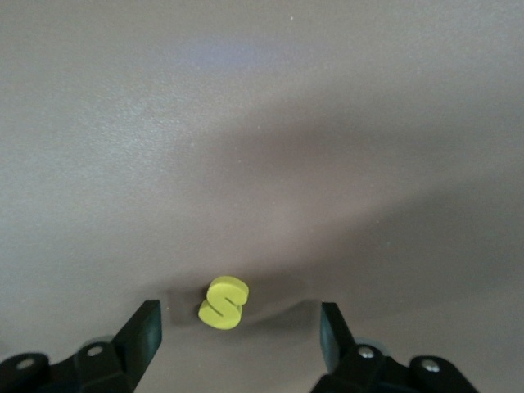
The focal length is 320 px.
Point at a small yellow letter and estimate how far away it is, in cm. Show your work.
Location: (221, 311)
Edges: (213, 327), (235, 279)
Span in the image = √((235 − 213)² + (327 − 279)²) = 53 px
Real span ≈ 2.6 cm
Depth = focal length × real span / span in the image = 320 × 2.6 / 53 = 15.7 cm
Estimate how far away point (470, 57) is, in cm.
13.3
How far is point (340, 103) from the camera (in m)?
0.14
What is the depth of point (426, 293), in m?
0.15
